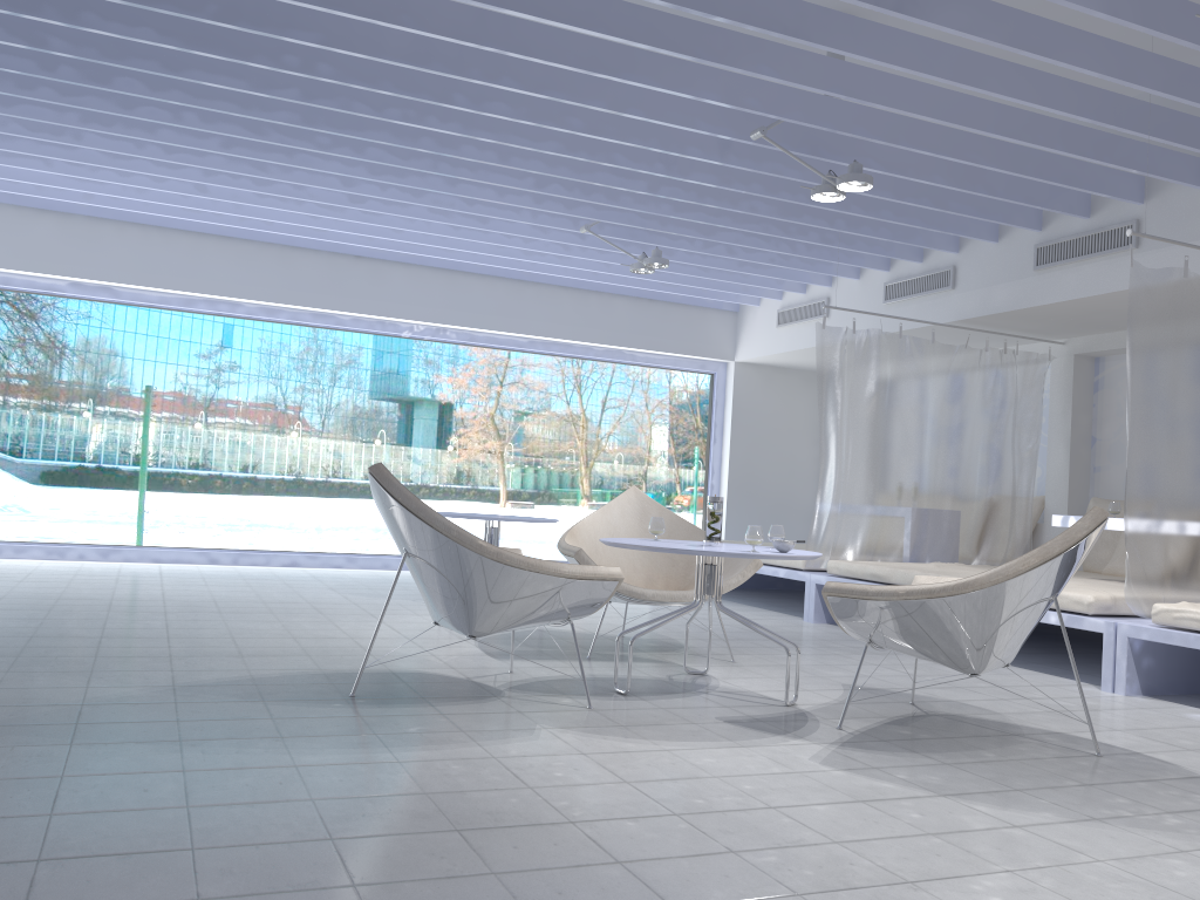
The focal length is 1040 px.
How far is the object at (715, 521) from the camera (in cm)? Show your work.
Edge pixels: (714, 495), (713, 542)
True size ≈ 17.6 cm
Size in pixels = √((714 − 713)² + (542 − 495)²) = 47 px
Distance = focal length × true size ÷ size in pixels = 1040 × 17.6 ÷ 47 = 389.4 cm
